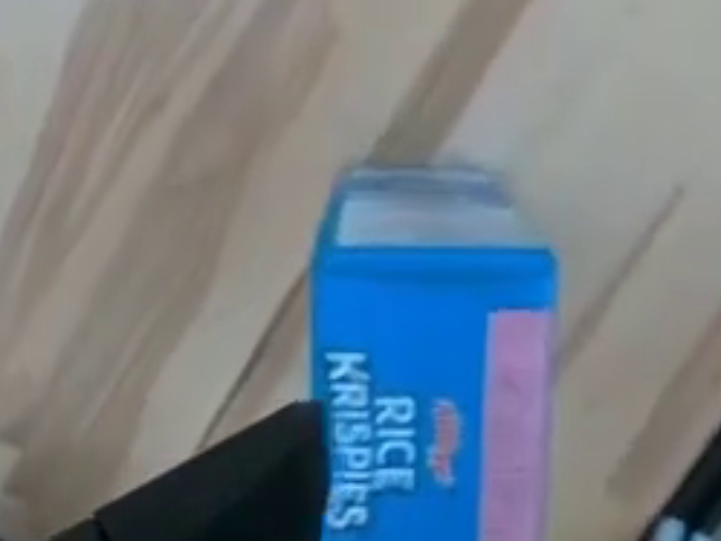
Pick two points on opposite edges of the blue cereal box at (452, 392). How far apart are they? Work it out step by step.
Real size ~ 4.0 cm
Opposite edges: (314, 392), (548, 392)
Apparent size = 548 - 314 = 234 px
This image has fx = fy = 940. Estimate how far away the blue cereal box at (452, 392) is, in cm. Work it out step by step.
Depth = focal length * real size / apparent size = 940 * 4.0 / 234 = 16.1 cm
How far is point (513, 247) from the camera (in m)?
0.16
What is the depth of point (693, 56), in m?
0.28
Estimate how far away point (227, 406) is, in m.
0.29
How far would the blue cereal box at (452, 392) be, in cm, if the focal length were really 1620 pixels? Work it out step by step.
Depth = focal length * real size / apparent size = 1620 * 4.0 / 234 = 27.7 cm
